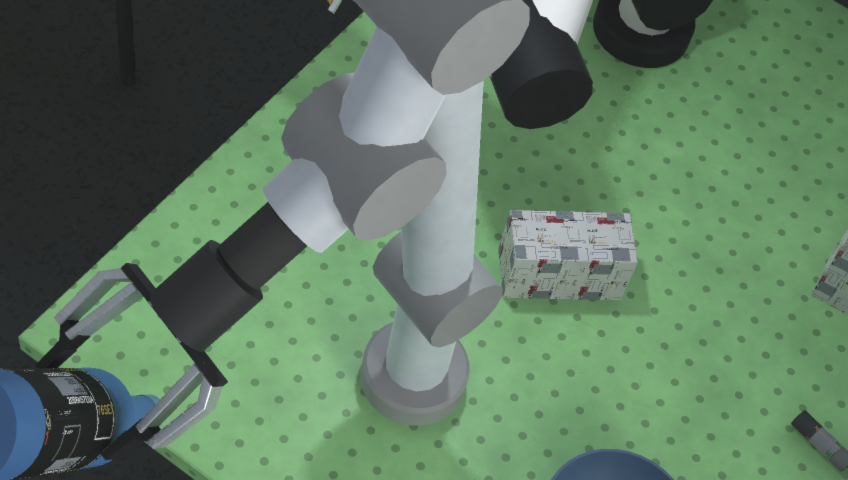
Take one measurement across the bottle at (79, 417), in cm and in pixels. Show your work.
True size ≈ 7.3 cm
Endpoints: (79, 368), (79, 468)
Size in pixels = 468 - 368 = 100 px
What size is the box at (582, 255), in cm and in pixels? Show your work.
True size ≈ 14.6 cm
Endpoints: (499, 253), (636, 257)
Size in pixels = sqrt((636 - 499)^2 + (257 - 253)^2) = 137 px
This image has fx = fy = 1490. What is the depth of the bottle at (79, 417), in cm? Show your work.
Distance from the camera = focal length * true size / size in pixels = 1490 * 7.3 / 100 = 108.8 cm
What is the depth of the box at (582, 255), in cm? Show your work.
Distance from the camera = focal length * true size / size in pixels = 1490 * 14.6 / 137 = 158.8 cm
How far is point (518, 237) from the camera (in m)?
1.55
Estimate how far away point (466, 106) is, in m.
1.07
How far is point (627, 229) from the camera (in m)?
1.57
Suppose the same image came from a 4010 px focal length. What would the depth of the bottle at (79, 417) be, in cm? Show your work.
Distance from the camera = focal length * true size / size in pixels = 4010 * 7.3 / 100 = 292.7 cm
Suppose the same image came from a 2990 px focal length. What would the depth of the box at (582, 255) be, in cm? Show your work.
Distance from the camera = focal length * true size / size in pixels = 2990 * 14.6 / 137 = 318.6 cm
